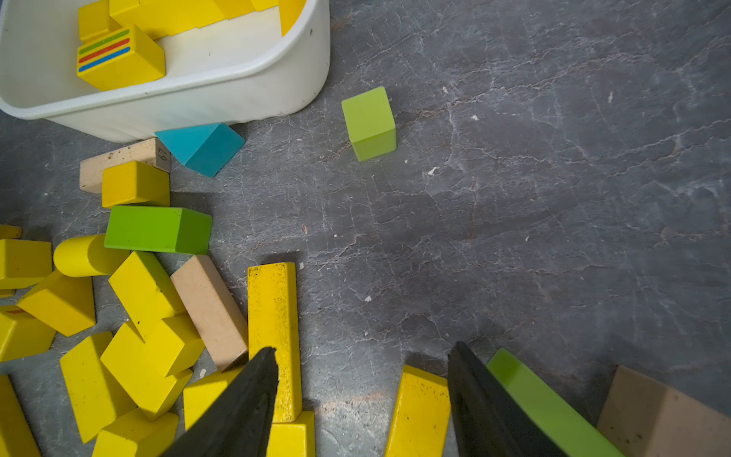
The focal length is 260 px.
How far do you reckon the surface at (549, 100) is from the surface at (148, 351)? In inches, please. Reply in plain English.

Roughly 12.5 in in a straight line.

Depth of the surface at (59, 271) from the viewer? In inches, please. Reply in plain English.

The surface at (59, 271) sits about 7.9 in away.

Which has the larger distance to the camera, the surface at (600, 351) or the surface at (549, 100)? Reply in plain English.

That would be the surface at (549, 100).

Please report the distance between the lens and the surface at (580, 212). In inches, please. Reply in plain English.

I'd estimate 6.5 in.

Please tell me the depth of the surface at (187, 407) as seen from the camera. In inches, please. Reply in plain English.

Roughly 6.0 in.

